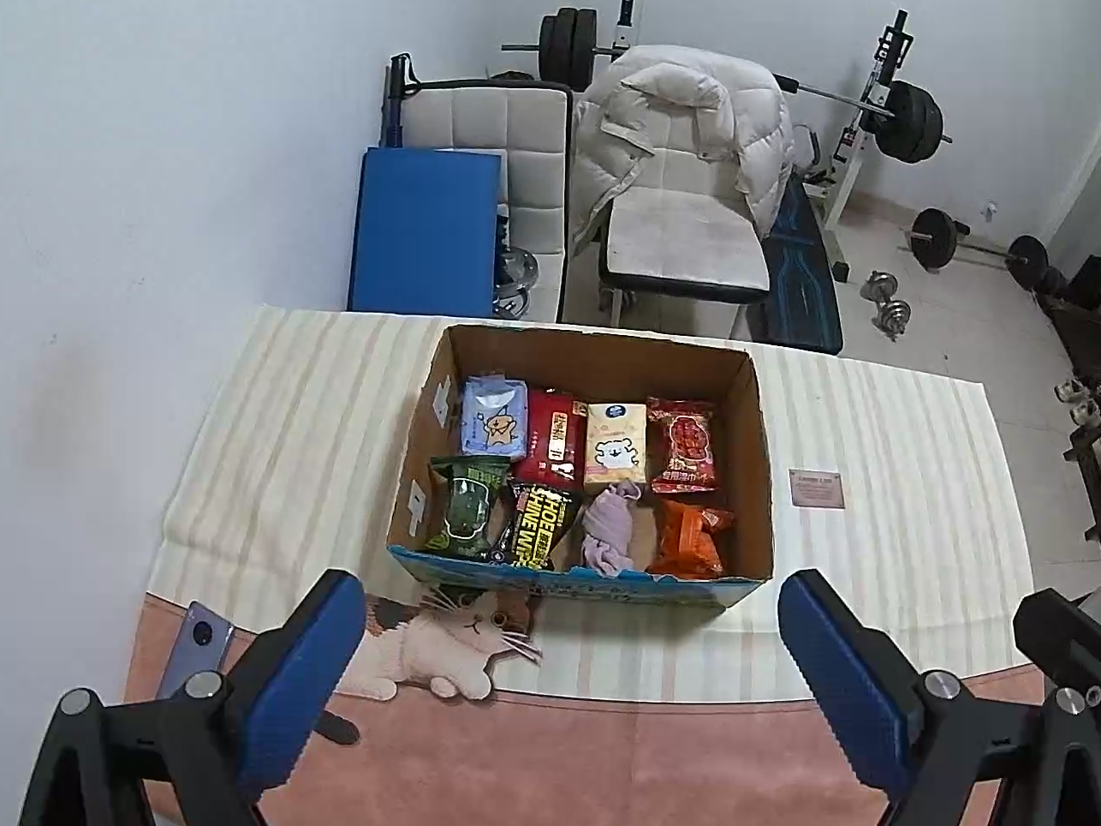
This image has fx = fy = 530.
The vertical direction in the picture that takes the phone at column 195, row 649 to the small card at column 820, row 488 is up.
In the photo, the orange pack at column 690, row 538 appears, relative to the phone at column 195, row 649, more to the right.
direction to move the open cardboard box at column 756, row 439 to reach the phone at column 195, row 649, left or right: left
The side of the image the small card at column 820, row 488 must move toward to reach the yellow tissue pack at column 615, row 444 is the left.
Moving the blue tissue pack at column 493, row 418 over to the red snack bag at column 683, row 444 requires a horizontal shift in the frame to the right.
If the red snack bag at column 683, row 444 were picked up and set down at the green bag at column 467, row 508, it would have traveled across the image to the left.
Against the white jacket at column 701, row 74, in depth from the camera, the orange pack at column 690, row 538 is closer.
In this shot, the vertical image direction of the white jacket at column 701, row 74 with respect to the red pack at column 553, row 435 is up.
